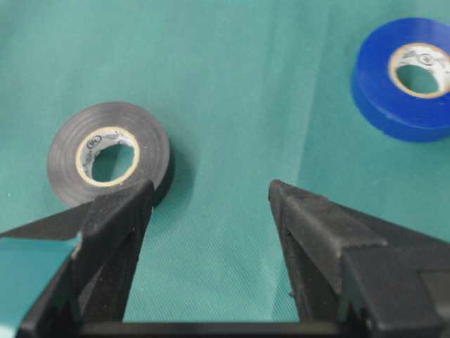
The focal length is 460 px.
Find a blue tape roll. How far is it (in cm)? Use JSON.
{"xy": [408, 115], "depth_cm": 25.2}
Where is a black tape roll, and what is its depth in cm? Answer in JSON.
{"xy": [102, 126], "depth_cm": 26.3}
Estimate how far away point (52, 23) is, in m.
0.32
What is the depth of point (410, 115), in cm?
25.2
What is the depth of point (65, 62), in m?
0.31
